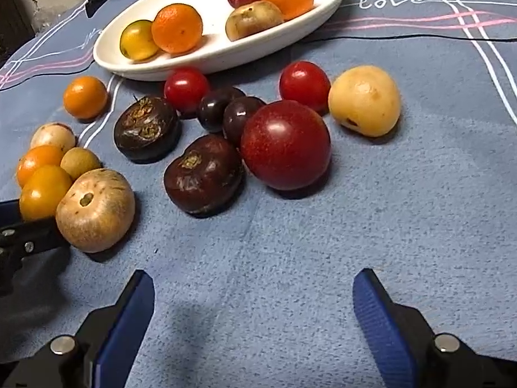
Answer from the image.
the dark purple fruit at (202, 181) span across - 4.0cm.
the dark purple fruit at (202, 181) to the tan round fruit at (96, 211) straight line - 5.6cm.
